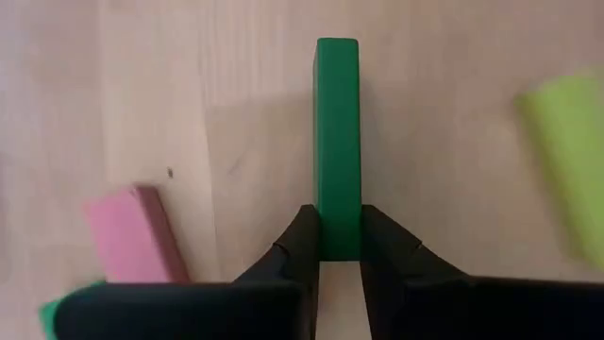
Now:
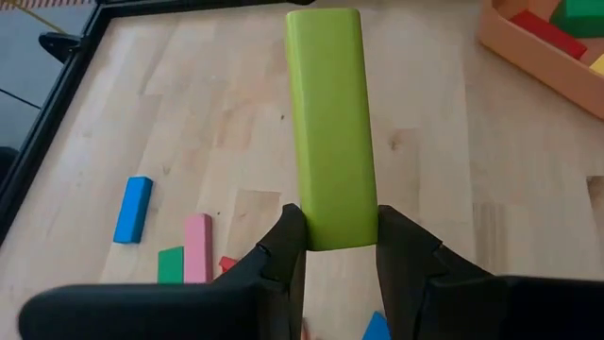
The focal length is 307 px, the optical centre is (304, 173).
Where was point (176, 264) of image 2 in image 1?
hidden
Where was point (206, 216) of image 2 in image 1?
[142, 190]
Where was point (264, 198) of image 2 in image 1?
[278, 111]
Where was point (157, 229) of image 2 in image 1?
[16, 241]
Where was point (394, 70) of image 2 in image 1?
out of view
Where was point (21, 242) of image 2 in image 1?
out of view
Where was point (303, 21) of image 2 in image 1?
moved
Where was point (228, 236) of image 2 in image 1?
[215, 218]
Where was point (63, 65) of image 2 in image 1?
out of view
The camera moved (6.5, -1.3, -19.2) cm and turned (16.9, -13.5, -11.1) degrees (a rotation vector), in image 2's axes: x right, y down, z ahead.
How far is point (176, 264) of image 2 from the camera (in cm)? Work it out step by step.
Match in image 1: hidden, so can't triangulate
Depth by eye ≈ 30.4 cm
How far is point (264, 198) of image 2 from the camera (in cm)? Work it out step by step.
Match in image 1: (278, 111)
Lens distortion: small
With the camera's turn undone = (278, 111) rotated by (-16.9, 13.5, 11.1) degrees = (354, 205)
Disparity in x = 354 − 264 = 90 px
Pixels from centre = 354 − 304 = 50 px
Depth = (focal length × move right − pixels from centre × move ahead) ÷ disparity = (307 × 6.5 − 50 × (-19.2)) ÷ 90 = (1995.5 − (-960)) ÷ 90 = 2955.5 ÷ 90 = 32.8 cm
